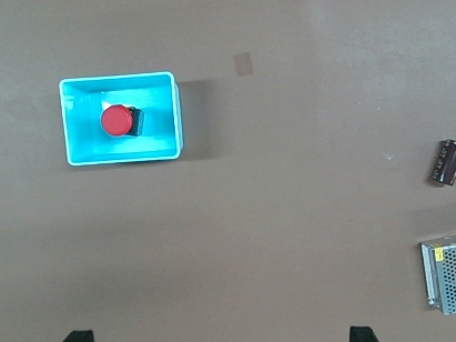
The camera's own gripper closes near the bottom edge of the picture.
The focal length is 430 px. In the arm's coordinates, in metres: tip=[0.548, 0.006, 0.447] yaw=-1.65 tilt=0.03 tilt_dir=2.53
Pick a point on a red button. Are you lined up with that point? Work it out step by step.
Red button: at (117, 118)
Going straight down, the gripper lands at: (250, 182)
Error right in the image ≈ -0.162 m
Error up in the image ≈ 0.094 m
Image right, in the arm's axes = (cos(yaw), sin(yaw)) = (cos(-1.65), sin(-1.65)) = (-0.079, -0.997)
Image up, in the arm's axes = (-sin(yaw), cos(yaw)) = (0.997, -0.079)
Move = error right × image right + error up × image up = -0.162 × (-0.079, -0.997) + 0.094 × (0.997, -0.079) = (0.107, 0.154) m
Goal = tip + move = (0.548, 0.006) + (0.107, 0.154) = (0.655, 0.160) m
Length of the move = √(0.107² + 0.154²) = 0.188 m
Lined up (within 0.02 m)? 0.188 ≥ 0.02, so no
